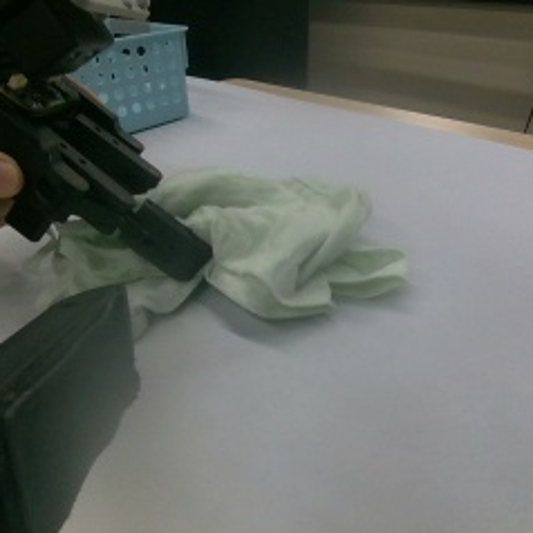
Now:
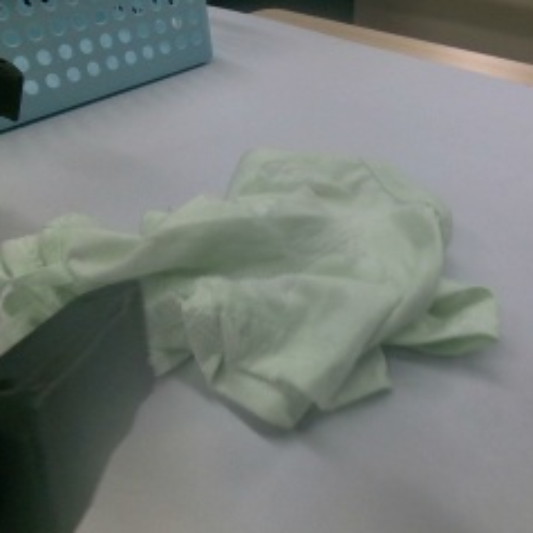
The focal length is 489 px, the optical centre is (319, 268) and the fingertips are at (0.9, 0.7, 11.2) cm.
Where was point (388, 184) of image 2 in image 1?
[316, 187]
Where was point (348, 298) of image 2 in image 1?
[295, 220]
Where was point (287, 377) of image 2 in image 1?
[251, 271]
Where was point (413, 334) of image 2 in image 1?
[345, 277]
